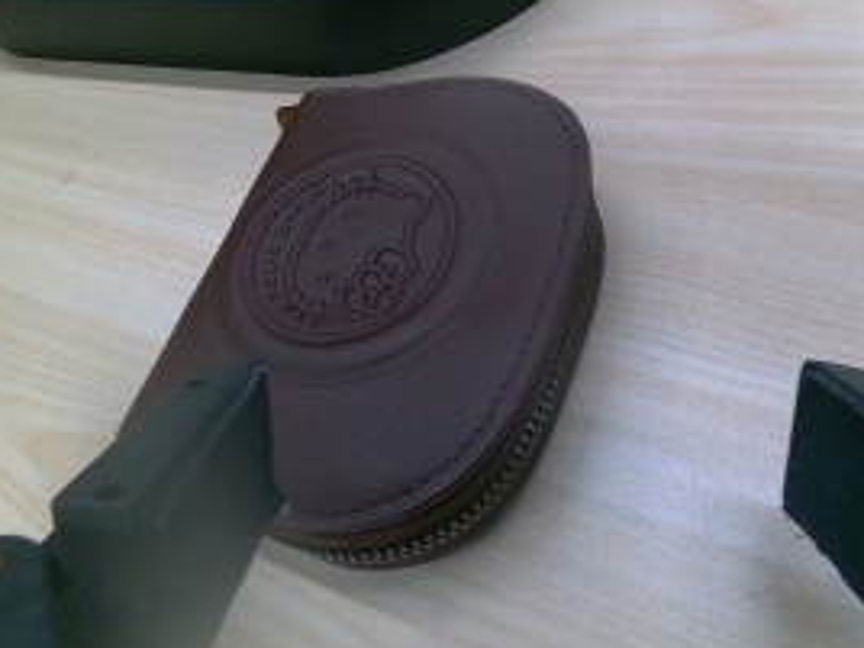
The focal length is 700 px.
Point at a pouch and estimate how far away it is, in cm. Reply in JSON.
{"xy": [404, 278], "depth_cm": 14.0}
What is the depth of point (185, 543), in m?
0.071
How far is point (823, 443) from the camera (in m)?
0.087
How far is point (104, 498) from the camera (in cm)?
6.6
